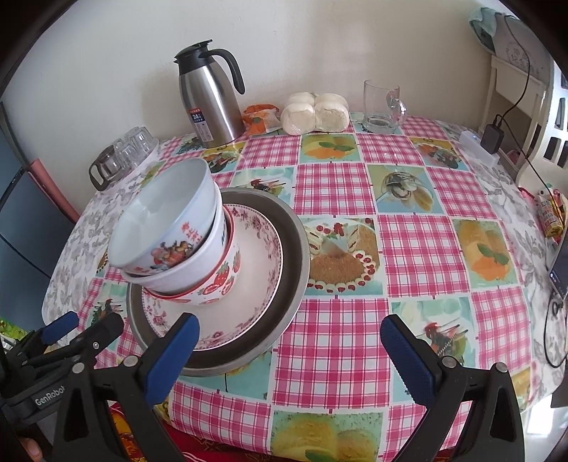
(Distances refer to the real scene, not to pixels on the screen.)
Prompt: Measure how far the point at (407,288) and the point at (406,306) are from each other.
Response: About 2.3 cm, straight-line.

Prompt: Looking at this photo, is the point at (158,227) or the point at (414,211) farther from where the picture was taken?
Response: The point at (414,211) is farther.

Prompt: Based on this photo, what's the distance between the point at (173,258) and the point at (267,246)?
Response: Around 12.1 cm.

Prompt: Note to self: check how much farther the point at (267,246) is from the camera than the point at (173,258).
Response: Close to 10.8 cm.

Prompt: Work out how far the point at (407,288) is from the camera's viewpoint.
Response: Maybe 22.9 cm.

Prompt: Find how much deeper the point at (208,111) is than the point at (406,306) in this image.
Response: The point at (208,111) is farther by 18.2 cm.

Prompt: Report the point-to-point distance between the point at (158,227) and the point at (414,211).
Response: It's about 32.8 cm.

